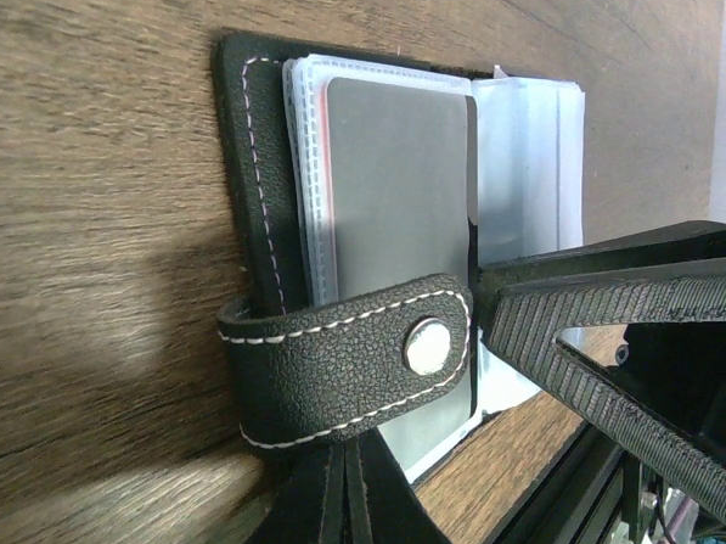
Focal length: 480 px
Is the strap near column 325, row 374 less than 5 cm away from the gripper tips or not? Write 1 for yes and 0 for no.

1

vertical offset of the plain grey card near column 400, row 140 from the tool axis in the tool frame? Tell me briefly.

You'd move 6 cm up.

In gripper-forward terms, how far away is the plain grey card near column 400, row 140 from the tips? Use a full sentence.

Moving straight along its axis, the tool tip reaches the level of the plain grey card near column 400, row 140 after 3 cm.

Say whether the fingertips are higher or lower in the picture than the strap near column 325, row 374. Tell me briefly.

In the picture, the fingertips appear lower than the strap near column 325, row 374.

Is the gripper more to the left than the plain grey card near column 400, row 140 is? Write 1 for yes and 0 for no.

1

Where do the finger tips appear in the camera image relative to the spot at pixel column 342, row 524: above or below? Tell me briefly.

In the camera image, the finger tips are above the spot at pixel column 342, row 524.

